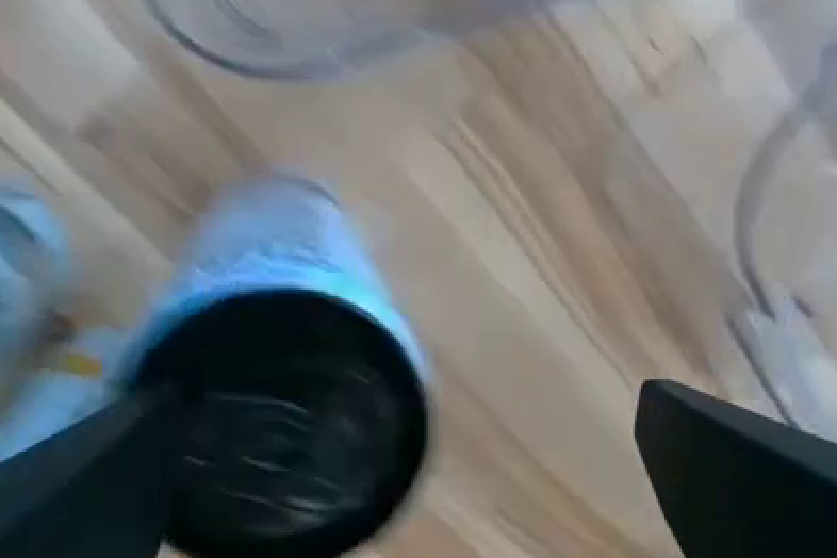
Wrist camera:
how far left right up down to get on the white printed soda can at (277, 335)
Measure in mm.
22 mm to the left, then 11 mm up
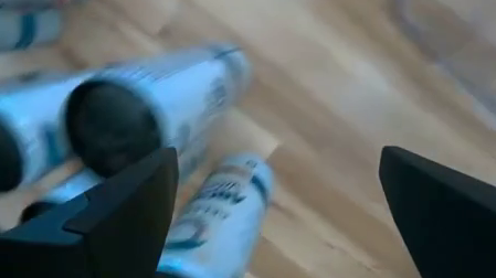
how far left right up down to get on the white printed soda can at (214, 231)
Measure in mm.
31 mm to the left, then 93 mm down
